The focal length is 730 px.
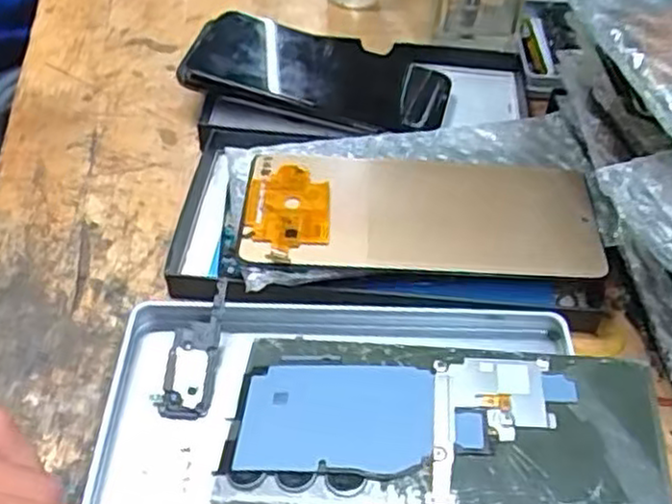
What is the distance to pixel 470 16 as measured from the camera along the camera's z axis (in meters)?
0.43

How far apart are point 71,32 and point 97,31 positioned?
0.051 feet

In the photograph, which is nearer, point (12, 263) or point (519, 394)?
point (519, 394)

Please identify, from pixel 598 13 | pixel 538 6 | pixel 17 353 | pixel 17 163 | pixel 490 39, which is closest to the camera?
pixel 598 13

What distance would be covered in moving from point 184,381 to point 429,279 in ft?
0.35

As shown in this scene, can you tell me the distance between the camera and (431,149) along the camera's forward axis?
14.22 inches

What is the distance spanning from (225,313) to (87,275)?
0.247 ft

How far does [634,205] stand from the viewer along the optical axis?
260mm

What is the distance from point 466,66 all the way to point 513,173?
125 mm

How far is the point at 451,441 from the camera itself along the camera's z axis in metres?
0.26

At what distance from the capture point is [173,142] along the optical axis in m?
0.40

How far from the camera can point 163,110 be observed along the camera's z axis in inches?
16.51

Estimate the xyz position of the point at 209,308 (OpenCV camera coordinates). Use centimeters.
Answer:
(-5.2, 2.4, 30.3)

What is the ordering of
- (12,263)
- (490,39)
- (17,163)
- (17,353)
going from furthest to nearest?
(490,39), (17,163), (12,263), (17,353)

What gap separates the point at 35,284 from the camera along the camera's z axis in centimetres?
33.1

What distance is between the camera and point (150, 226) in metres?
0.36

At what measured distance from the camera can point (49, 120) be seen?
40.9 cm

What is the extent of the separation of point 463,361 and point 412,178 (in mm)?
99

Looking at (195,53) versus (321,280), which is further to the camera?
(195,53)

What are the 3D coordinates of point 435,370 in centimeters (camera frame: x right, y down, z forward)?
(3.9, 4.7, 28.3)

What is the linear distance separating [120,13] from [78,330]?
0.878 ft

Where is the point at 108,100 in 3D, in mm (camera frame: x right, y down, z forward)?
(-130, -86, 429)

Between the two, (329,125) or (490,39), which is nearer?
(329,125)
